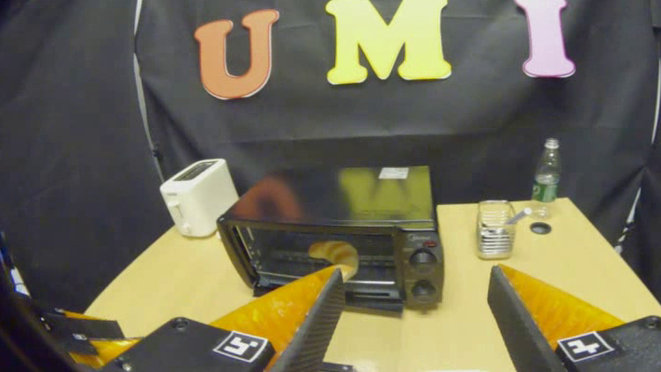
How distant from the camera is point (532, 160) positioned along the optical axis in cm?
74.9

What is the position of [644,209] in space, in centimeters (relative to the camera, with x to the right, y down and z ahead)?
(109.3, 14.4, 61.4)

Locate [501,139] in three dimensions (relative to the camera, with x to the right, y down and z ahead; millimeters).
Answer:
(493, -150, 755)

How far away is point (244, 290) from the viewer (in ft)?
1.898

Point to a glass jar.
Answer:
(496,229)

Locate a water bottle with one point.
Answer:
(546, 177)

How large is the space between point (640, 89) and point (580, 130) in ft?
1.012

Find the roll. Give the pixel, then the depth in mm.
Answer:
[336,254], 520 mm

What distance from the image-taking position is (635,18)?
408 mm

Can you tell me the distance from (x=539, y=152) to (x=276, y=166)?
84.1 cm

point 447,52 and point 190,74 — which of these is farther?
point 190,74

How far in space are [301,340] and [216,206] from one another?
78.1 centimetres

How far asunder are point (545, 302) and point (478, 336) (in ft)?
1.283

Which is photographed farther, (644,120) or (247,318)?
(644,120)

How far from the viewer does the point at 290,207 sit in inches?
19.04

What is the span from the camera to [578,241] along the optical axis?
1.612ft

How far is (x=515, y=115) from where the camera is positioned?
713 mm

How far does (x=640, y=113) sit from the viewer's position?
1.778 ft

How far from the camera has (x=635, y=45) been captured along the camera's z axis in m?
0.454

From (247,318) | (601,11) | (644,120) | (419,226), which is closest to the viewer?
(247,318)
